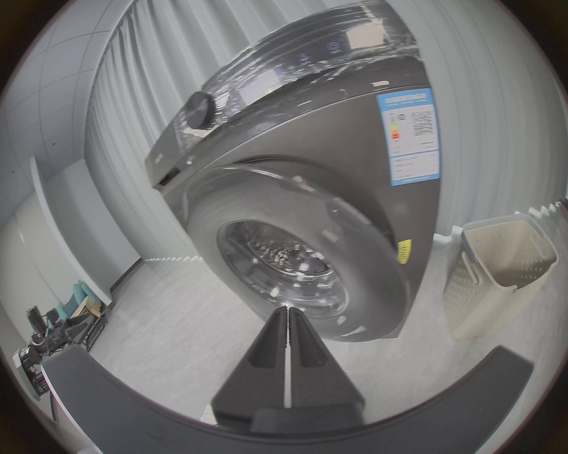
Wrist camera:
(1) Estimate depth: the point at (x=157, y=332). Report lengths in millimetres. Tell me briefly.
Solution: The point at (x=157, y=332) sits about 851 millimeters away.
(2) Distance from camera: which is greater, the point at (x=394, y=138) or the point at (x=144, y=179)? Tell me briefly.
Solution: The point at (x=144, y=179) is the more distant one.
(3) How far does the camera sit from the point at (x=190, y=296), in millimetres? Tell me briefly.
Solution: About 1119 millimeters.
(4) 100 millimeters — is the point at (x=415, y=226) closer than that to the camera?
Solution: No.
